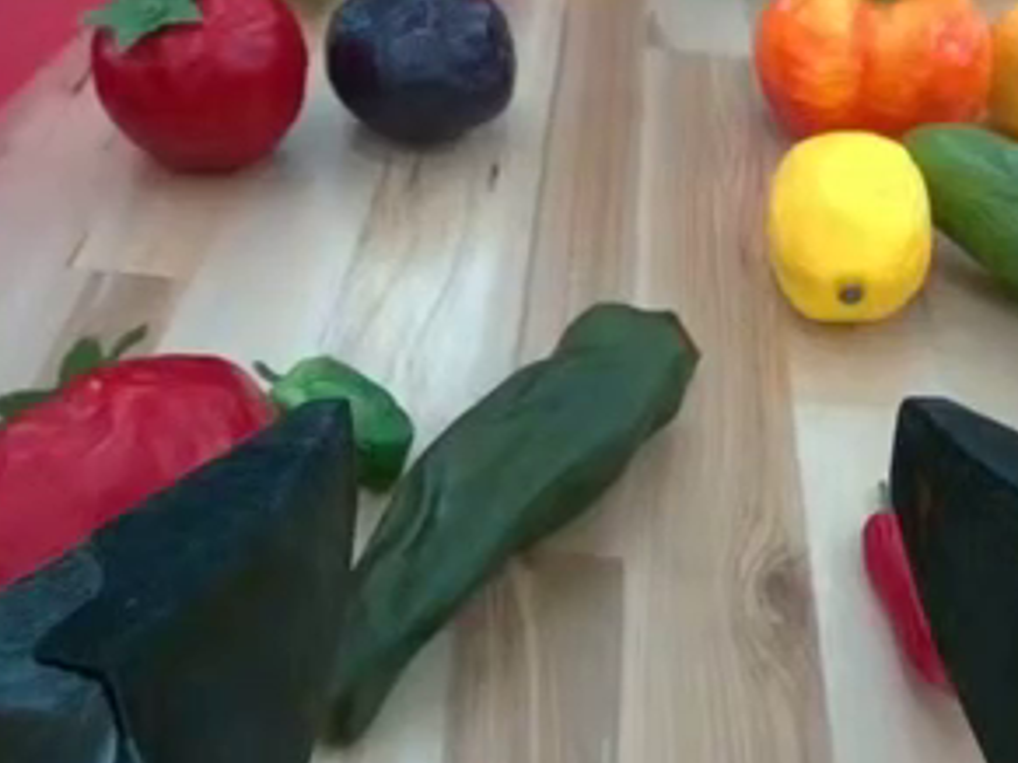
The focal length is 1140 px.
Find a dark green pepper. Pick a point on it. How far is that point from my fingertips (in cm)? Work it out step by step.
Where the fingertips would meet: at (627, 459), depth ≈ 11.0 cm
Dark green pepper: at (512, 460), depth ≈ 24.4 cm
Forward = object depth - fingertip depth = 24.4 - 11.0 = 13.4 cm
Right of the fingertips ≈ -1.2 cm
Down from the fingertips ≈ 2.4 cm
Distance = √(forward² + right² + down²) = √(13.4² + (-1.2)² + 2.4²) = 13.7 cm
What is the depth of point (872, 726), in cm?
23.1
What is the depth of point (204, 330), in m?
0.317
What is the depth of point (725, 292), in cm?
34.3
